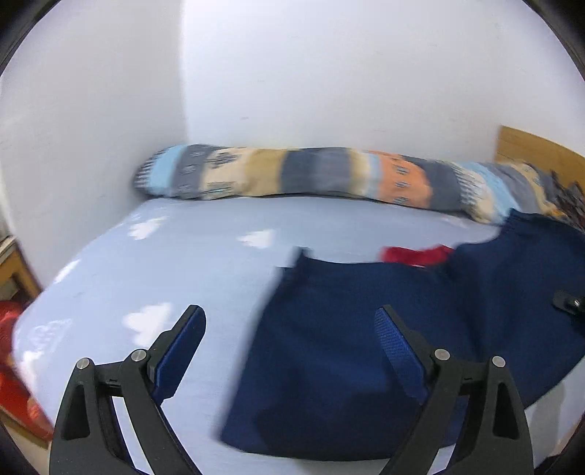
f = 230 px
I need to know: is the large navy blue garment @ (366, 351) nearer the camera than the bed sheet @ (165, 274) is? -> yes
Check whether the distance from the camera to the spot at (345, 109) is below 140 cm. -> yes
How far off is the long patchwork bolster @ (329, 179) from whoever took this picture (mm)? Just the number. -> 665
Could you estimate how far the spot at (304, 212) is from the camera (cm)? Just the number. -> 63.2
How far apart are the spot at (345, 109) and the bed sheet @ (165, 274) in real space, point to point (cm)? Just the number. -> 109.7
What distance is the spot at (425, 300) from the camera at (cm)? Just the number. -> 29.7
